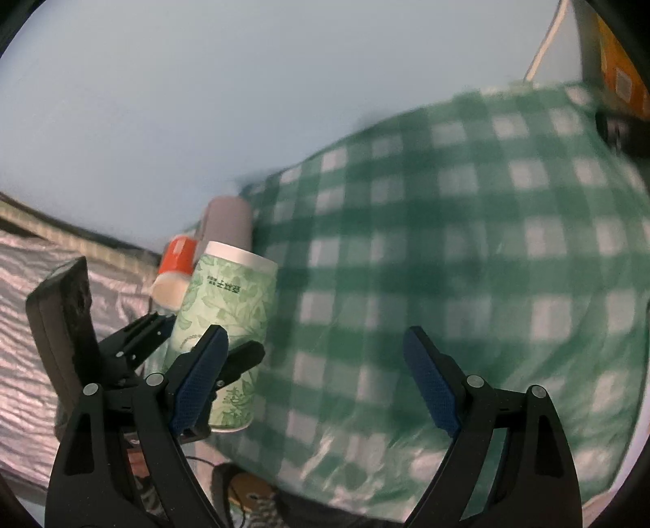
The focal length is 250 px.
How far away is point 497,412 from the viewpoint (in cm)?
5.1

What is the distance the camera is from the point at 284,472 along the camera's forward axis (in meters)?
0.194

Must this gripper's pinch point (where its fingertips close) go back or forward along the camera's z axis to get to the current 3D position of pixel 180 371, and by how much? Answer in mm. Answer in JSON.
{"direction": "back", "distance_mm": 56}

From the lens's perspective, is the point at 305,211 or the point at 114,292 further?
the point at 114,292

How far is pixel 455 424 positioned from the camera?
5.5cm

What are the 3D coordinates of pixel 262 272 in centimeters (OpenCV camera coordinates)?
(-3.9, 0.6, 18.2)

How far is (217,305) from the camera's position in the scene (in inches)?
6.39

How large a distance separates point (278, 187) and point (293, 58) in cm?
18.3

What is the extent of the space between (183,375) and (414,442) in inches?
6.65

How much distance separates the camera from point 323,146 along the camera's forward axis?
0.301 metres

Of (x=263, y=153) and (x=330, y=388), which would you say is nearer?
(x=330, y=388)

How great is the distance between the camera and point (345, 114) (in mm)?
250

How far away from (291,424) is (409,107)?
0.361 m

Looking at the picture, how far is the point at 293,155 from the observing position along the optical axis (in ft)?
1.049

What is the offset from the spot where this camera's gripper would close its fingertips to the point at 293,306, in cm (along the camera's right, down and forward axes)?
(-2.3, 0.7, 12.6)

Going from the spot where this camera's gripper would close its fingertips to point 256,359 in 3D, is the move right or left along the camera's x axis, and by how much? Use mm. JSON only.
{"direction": "left", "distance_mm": 42}

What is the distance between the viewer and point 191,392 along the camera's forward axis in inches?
2.79

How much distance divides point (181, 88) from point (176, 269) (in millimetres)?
250

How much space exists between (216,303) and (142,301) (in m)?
0.684

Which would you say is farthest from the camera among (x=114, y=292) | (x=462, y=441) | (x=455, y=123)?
(x=114, y=292)

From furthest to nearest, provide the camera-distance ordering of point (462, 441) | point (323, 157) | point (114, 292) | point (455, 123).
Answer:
point (114, 292)
point (323, 157)
point (455, 123)
point (462, 441)

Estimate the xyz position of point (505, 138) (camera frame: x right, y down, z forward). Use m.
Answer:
(0.176, -0.116, 0.160)

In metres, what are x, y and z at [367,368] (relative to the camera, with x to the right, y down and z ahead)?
(0.042, 0.085, 0.188)

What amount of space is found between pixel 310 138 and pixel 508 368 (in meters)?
0.315

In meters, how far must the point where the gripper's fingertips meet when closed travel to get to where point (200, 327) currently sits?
0.085

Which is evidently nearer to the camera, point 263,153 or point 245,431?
point 245,431

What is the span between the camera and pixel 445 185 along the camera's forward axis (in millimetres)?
192
